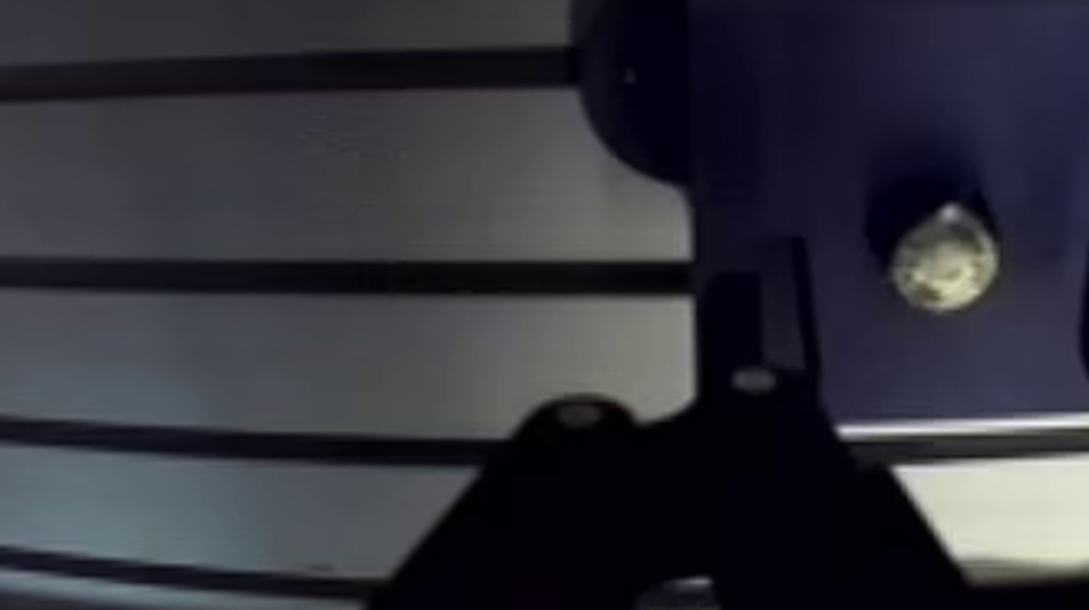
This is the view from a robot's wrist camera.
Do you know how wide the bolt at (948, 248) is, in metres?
0.016 m
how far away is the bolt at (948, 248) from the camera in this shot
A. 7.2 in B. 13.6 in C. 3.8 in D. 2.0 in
A
